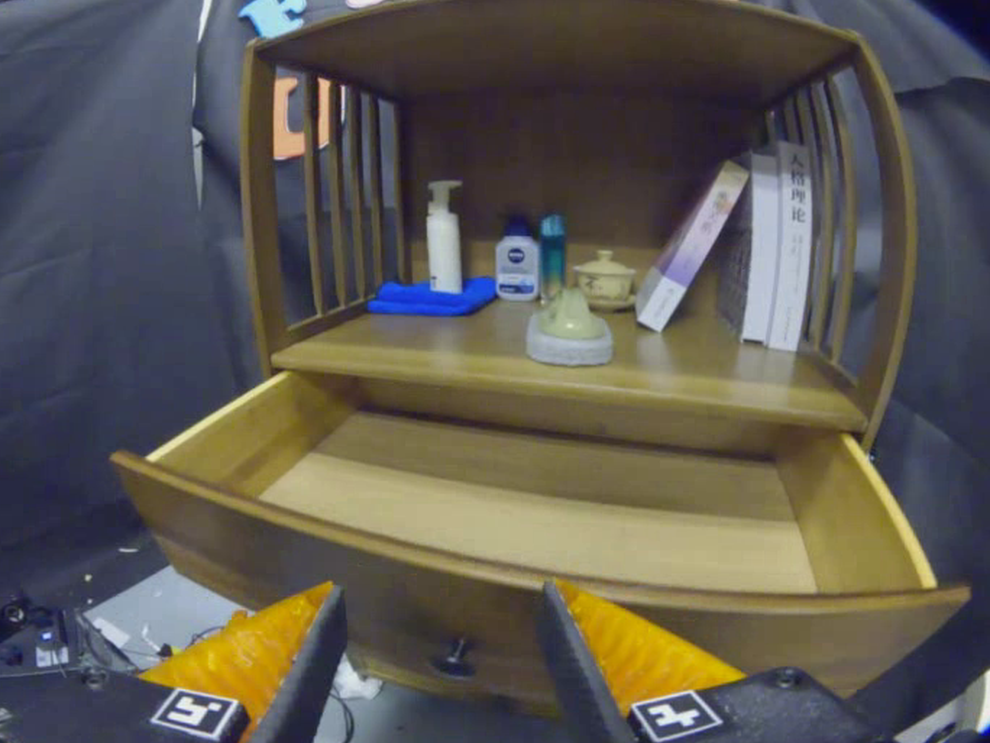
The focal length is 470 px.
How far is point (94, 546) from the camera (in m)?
0.990
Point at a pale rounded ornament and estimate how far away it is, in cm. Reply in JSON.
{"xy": [569, 328], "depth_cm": 37.9}
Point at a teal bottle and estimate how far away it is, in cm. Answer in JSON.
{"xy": [552, 249], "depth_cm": 60.2}
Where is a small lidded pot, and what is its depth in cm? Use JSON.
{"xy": [605, 280], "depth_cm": 55.0}
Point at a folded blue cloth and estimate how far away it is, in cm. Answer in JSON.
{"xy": [429, 300], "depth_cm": 58.6}
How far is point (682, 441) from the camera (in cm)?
45.9
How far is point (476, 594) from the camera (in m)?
0.173
